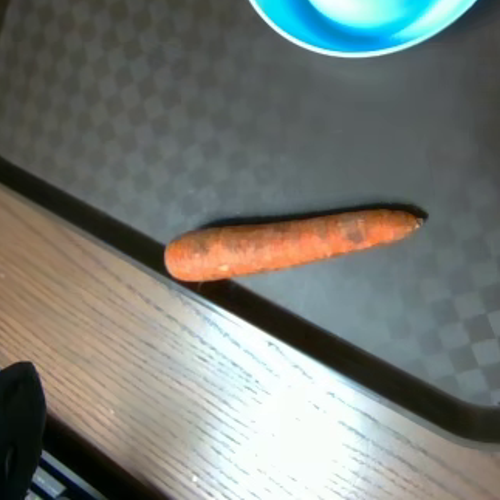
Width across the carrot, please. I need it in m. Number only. 0.022
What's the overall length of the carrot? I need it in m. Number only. 0.129
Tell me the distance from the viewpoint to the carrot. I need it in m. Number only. 0.258
